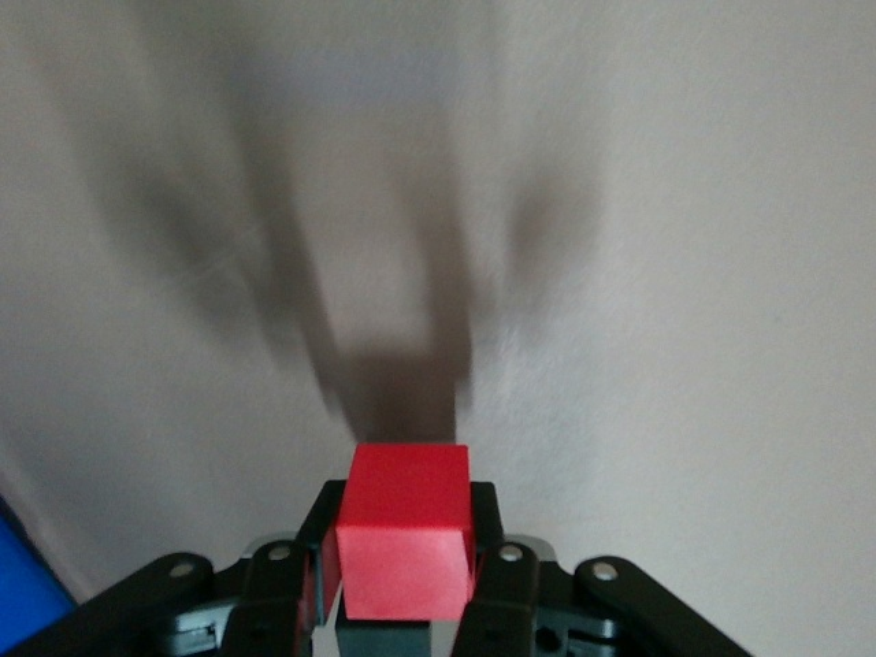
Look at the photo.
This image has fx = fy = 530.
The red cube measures 1.3 in across.
